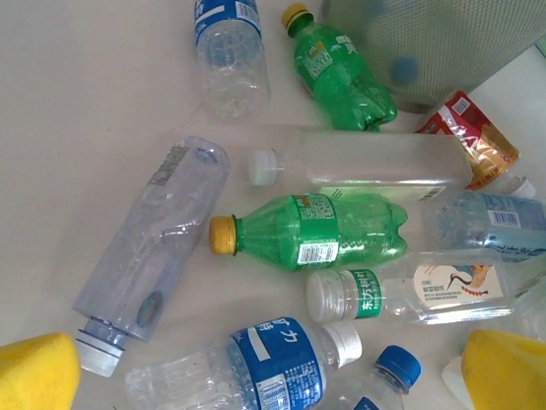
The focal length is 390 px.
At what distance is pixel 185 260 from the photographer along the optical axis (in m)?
0.287

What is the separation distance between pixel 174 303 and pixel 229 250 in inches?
2.36

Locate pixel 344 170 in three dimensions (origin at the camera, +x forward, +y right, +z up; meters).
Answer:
(0.330, 0.060, 0.029)

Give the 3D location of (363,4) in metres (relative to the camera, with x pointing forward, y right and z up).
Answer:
(0.373, 0.086, 0.192)

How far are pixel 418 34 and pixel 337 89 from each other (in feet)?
0.282

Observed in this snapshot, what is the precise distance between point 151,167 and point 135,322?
142mm

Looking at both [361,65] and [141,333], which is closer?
[141,333]

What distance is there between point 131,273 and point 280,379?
11.7 centimetres

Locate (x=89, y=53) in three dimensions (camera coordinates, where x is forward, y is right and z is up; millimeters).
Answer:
(363, -175, 144)

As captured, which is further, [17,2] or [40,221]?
[17,2]

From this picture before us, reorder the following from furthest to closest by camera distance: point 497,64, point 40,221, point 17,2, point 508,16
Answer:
point 497,64 → point 17,2 → point 508,16 → point 40,221

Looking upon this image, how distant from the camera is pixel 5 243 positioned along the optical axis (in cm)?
28.1

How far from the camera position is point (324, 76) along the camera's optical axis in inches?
14.85

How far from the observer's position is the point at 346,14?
399mm

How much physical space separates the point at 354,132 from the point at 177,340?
23.1 centimetres

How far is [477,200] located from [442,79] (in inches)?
5.33

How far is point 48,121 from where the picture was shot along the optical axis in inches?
12.85

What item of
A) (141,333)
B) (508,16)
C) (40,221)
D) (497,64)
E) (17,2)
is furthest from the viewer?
(497,64)

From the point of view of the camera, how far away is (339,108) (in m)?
0.379

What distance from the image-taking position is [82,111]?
1.111 feet

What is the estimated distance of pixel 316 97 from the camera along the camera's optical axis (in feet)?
1.308

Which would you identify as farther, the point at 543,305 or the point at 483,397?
the point at 543,305

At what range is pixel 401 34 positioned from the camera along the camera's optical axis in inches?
14.36
